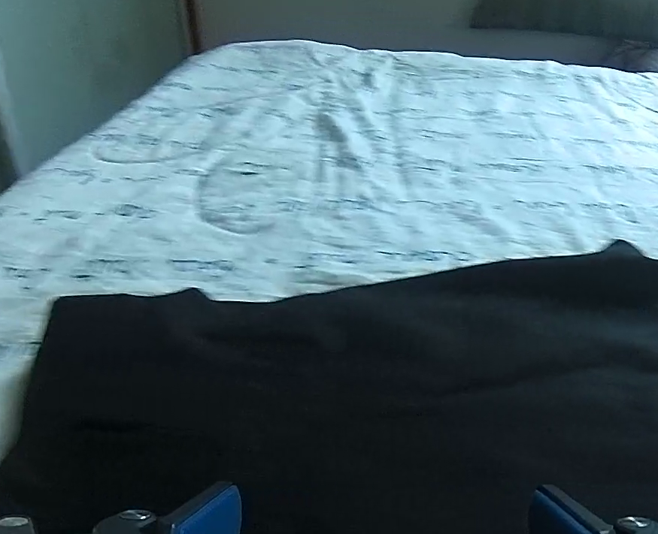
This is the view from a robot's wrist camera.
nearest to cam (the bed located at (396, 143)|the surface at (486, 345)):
surface at (486, 345)
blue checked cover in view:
no
